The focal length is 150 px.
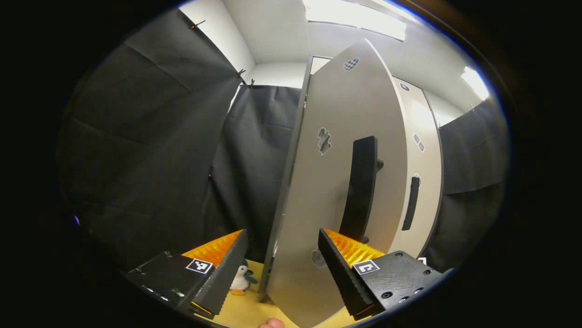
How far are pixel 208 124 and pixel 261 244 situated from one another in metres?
0.87

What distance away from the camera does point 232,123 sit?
92.0 centimetres

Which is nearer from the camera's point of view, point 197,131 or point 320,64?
point 320,64

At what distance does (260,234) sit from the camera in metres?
0.79

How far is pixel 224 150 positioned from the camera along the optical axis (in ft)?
2.81

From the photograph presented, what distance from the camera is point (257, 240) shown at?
2.553ft

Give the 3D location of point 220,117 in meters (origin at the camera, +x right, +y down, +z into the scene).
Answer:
(-0.446, -0.340, 0.823)

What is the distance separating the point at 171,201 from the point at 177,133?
0.36 metres

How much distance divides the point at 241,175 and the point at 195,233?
494mm

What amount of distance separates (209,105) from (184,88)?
218 millimetres

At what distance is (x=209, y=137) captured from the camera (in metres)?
0.76

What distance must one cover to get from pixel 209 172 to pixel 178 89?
56.3 centimetres

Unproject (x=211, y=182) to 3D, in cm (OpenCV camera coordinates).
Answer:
(-47.3, 12.5, 78.9)

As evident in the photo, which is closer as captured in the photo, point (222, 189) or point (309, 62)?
point (309, 62)

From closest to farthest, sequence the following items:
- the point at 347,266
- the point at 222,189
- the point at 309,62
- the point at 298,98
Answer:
the point at 347,266 < the point at 309,62 < the point at 222,189 < the point at 298,98

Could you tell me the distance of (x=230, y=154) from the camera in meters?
0.86

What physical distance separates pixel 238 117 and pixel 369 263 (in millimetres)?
1062

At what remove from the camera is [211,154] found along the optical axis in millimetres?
786

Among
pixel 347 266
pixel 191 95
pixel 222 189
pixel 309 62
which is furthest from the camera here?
pixel 222 189

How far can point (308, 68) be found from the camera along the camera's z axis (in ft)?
1.42

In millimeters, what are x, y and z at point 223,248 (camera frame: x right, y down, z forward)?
(-57, 80, 97)

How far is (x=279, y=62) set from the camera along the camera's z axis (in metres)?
1.62

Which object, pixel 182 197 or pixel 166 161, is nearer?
pixel 166 161
